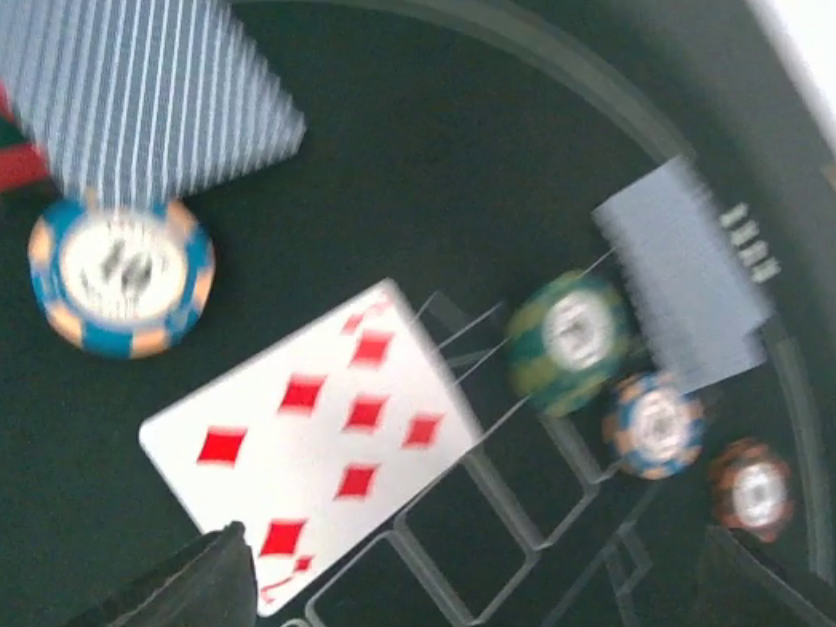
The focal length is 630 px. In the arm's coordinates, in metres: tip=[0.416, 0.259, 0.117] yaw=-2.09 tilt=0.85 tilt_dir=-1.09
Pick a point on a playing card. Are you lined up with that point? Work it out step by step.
Playing card: at (314, 439)
Spot straight below the gripper: (294, 528)
Error right in the picture ≈ 0.004 m
Error up in the picture ≈ 0.025 m
Picture right, in the arm's axes = (cos(yaw), sin(yaw)) = (cos(-2.09), sin(-2.09)) = (-0.496, -0.868)
Picture up, in the arm's axes = (-sin(yaw), cos(yaw)) = (0.868, -0.496)
Move = error right × picture right + error up × picture up = 0.004 × (-0.496, -0.868) + 0.025 × (0.868, -0.496) = (0.020, -0.016) m
Target = tip + move = (0.416, 0.259) + (0.020, -0.016) = (0.436, 0.243) m
Length of the move = √(0.020² + (-0.016)²) = 0.026 m
Lined up (within 0.02 m)? 0.026 ≥ 0.02, so no
